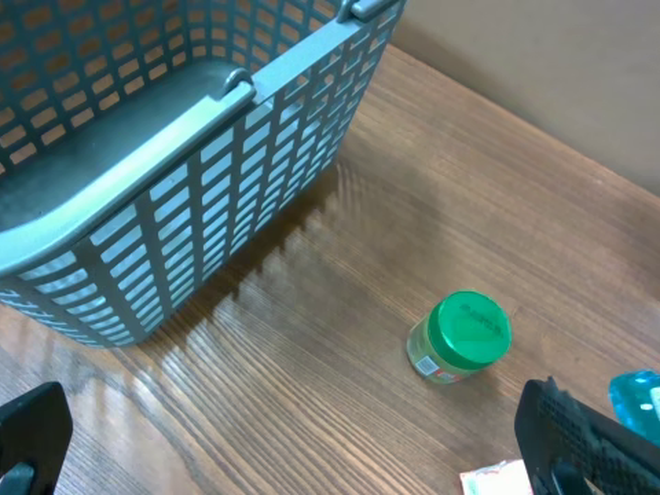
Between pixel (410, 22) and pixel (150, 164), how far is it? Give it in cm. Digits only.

60.9

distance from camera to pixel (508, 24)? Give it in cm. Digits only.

60.0

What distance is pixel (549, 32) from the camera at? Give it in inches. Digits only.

22.8

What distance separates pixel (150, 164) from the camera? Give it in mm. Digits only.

180

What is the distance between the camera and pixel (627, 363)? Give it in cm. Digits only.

49.9

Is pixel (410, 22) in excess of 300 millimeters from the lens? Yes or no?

yes

